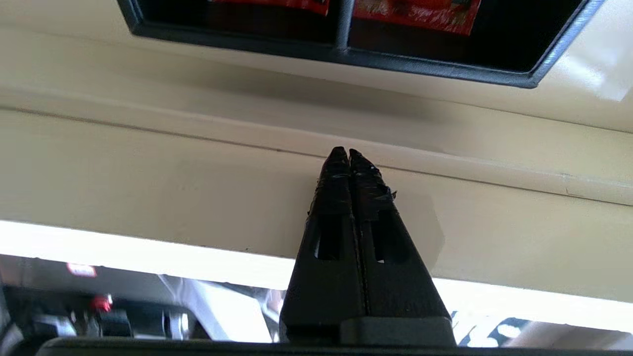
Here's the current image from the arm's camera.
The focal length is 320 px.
### What's the camera depth reading for pixel (516, 188), in centimeters?
17.1

